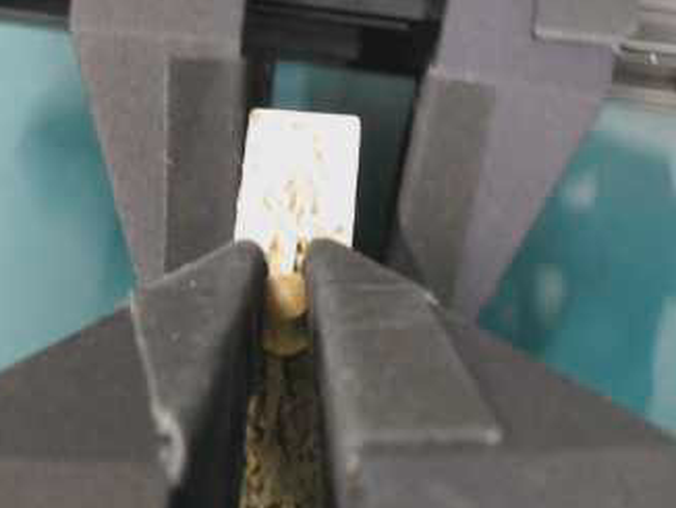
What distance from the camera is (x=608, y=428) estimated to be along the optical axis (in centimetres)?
9.5

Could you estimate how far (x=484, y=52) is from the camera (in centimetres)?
19.1

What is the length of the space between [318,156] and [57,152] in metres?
0.091

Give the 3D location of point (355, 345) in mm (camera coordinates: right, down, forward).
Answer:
(2, 8, 118)

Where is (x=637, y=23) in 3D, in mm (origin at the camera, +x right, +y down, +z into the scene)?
(45, -35, 203)

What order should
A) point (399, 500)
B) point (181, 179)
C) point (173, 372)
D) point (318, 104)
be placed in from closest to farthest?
point (399, 500) → point (173, 372) → point (181, 179) → point (318, 104)

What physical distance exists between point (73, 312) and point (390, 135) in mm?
68

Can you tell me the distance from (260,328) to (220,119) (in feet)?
0.161

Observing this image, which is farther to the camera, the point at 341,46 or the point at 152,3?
the point at 341,46

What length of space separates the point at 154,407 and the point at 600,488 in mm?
35

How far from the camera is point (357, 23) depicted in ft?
0.685

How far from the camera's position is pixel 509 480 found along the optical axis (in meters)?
0.087

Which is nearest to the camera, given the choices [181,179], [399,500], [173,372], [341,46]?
[399,500]

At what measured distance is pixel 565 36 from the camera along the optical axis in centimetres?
19.2

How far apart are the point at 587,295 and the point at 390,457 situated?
0.506ft

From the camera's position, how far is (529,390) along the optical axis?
10.4cm

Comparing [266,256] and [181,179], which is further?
[181,179]

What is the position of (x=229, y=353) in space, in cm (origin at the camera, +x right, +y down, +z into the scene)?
(-1.0, 0.9, 12.2)

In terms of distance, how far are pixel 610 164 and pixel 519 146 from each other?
7.0 centimetres

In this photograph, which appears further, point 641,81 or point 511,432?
point 641,81

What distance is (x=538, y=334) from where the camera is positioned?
236 millimetres

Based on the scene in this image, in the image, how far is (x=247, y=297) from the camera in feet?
0.452

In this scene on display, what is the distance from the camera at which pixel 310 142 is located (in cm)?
17.6
